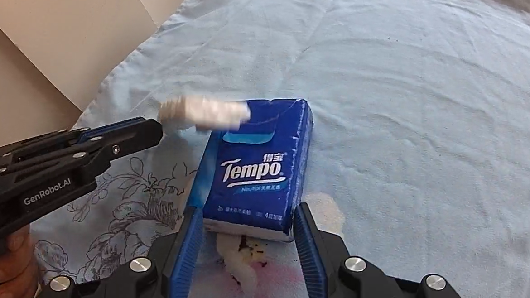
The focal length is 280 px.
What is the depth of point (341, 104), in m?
0.170
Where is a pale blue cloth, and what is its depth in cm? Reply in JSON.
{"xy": [455, 95], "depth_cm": 14.2}
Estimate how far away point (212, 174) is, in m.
0.139
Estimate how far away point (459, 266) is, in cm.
9.5
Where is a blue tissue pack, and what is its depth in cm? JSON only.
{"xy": [247, 188], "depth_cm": 12.9}
